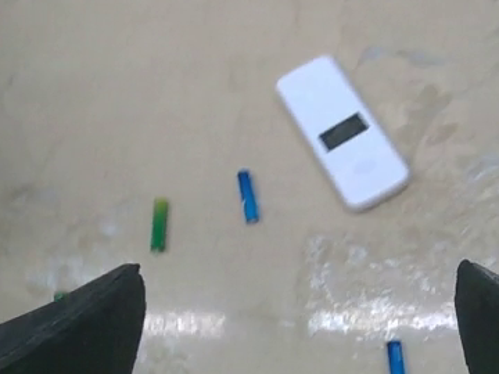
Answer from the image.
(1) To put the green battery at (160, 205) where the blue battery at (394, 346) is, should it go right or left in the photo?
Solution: right
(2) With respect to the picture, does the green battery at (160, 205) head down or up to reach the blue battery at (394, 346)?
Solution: down
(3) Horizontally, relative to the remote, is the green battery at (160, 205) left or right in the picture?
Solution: left
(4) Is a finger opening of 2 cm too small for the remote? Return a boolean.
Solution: true
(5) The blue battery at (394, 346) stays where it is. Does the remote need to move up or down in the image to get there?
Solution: down
